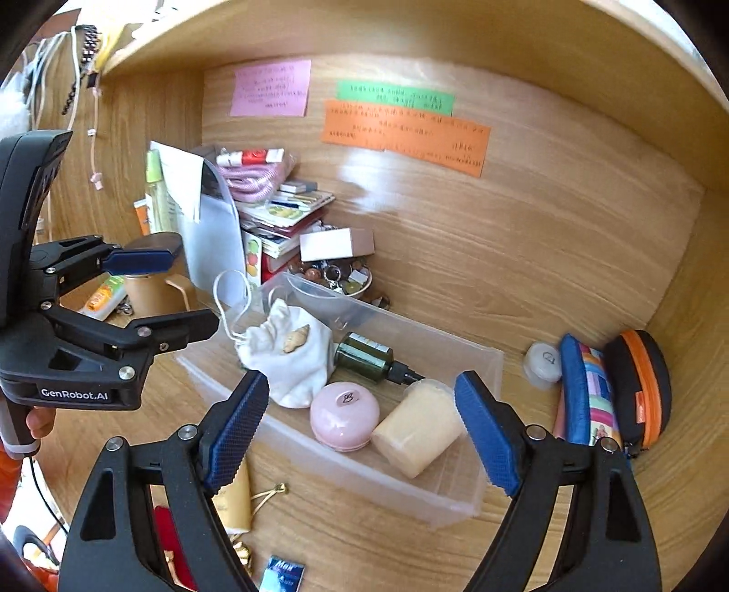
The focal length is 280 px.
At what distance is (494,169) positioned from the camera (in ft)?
0.882

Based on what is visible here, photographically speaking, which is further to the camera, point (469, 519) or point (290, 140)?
point (290, 140)

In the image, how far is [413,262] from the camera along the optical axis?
372 millimetres

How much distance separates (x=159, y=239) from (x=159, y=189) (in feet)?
0.283

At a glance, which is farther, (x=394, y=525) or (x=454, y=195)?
(x=454, y=195)

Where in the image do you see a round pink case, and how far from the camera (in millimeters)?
(344, 415), 220 millimeters

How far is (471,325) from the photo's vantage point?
1.249 feet

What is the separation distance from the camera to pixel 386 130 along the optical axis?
294mm

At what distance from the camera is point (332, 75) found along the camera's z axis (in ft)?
0.890

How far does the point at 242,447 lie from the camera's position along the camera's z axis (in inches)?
3.05

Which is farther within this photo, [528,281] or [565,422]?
[528,281]

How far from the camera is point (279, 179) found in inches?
12.50

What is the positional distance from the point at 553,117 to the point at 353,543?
449 millimetres

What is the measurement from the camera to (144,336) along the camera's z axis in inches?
3.93

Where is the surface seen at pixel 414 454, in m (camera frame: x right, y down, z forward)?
(0.041, 0.113, 0.187)

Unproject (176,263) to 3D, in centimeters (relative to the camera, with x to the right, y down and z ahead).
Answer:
(-20.2, -4.4, 26.0)

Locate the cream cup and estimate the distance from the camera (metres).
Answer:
[417,433], 0.196 metres

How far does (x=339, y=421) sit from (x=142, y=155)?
0.471m

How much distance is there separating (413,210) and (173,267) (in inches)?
11.48
